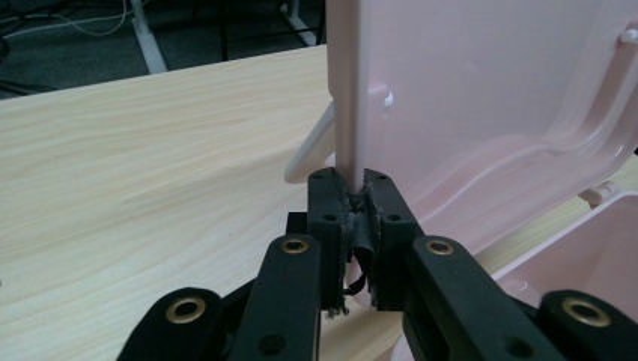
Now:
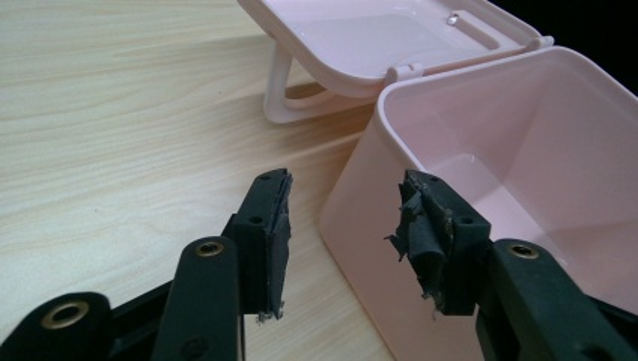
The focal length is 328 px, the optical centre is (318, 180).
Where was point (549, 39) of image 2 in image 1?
[611, 186]
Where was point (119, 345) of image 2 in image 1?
on the gripper
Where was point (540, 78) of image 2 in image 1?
[603, 222]
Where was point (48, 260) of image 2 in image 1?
out of view
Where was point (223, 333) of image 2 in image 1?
on the gripper
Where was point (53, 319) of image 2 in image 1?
on the gripper
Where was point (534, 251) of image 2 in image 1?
on the gripper
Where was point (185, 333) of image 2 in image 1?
on the gripper
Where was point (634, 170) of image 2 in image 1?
out of view
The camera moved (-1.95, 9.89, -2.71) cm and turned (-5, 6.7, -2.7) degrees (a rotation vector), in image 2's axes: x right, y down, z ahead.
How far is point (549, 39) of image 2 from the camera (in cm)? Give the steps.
In image 1: (611, 186)
Lens distortion: small
Corrected for the turn = (611, 186) rotated by (5, -6.7, 2.7) degrees = (549, 170)
Disparity in y = 170 - 39 = 131 px
Pixels from centre = 170 - 180 = -10 px
Depth = (focal length × move down - pixels from centre × move ahead) / disparity = (328 × 9.89 - (-10) × (-2.71)) / 131 = (3243.92 - 27.1) / 131 = 3216.82 / 131 = 24.6 cm
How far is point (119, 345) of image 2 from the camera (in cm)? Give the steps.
In image 1: it moves with the camera, so can't triangulate
Depth ≈ 6.2 cm
